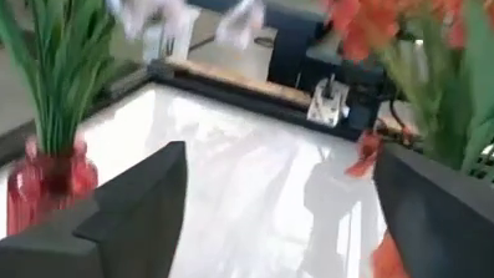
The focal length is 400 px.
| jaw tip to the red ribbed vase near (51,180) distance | 17.8 cm. |
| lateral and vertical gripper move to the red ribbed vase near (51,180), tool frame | Left: 12.4 cm, down: 7.4 cm. |
